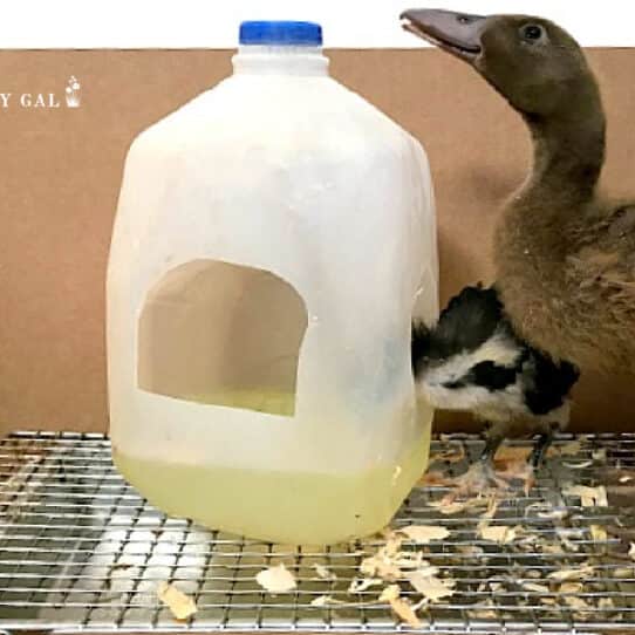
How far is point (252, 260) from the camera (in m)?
0.604
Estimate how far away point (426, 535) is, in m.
0.637
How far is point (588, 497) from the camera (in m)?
0.683
